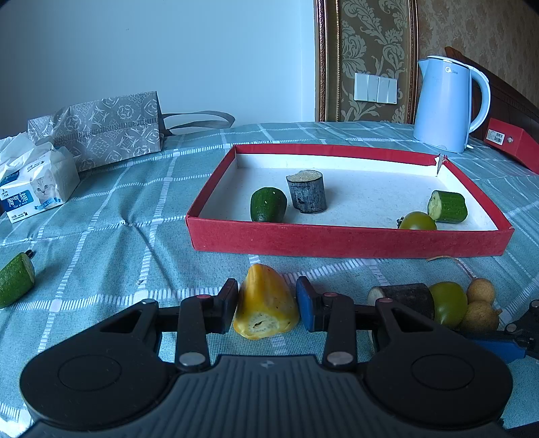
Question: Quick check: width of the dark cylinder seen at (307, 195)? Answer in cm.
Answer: 3.3

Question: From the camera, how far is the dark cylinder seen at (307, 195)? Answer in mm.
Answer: 237

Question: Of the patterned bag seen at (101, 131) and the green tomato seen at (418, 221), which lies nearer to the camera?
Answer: green tomato

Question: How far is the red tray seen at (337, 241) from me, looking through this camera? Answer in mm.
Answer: 183

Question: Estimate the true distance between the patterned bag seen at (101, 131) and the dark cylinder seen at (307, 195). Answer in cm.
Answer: 39.9

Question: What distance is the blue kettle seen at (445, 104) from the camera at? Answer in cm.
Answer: 43.5

